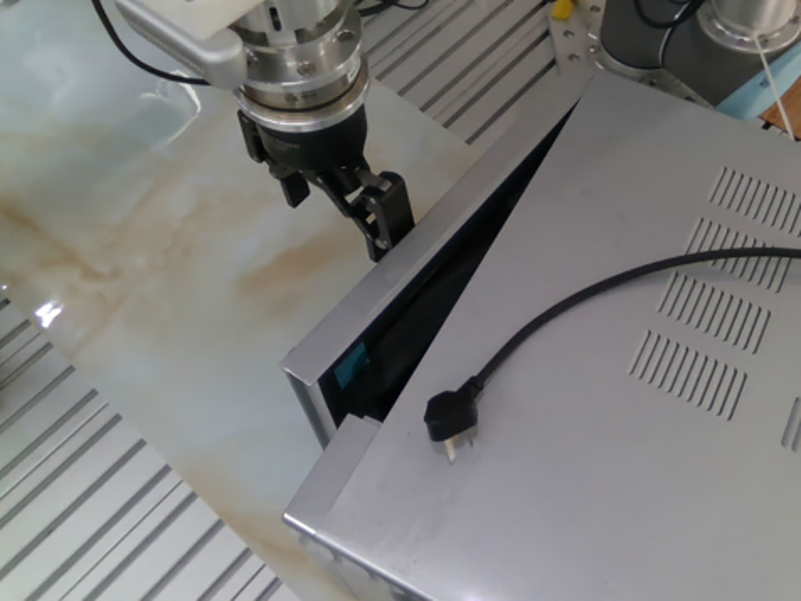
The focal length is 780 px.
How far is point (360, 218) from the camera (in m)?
0.580
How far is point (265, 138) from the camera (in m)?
0.522
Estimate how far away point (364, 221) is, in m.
0.582
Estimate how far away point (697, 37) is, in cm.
87.0
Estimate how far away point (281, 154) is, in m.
0.523
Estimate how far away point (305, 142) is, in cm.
50.8
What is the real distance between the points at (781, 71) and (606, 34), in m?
0.241
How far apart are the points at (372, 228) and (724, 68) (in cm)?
48.8
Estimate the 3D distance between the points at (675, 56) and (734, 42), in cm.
9.5
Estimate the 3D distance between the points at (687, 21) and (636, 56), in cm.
9.9
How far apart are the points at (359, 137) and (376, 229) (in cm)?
7.9
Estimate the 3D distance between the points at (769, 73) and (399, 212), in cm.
49.7
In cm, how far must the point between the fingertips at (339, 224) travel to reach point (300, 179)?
4.9
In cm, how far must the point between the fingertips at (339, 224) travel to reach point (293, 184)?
4.9
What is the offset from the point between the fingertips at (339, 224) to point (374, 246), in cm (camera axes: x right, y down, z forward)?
3.5, 2.1, -3.8
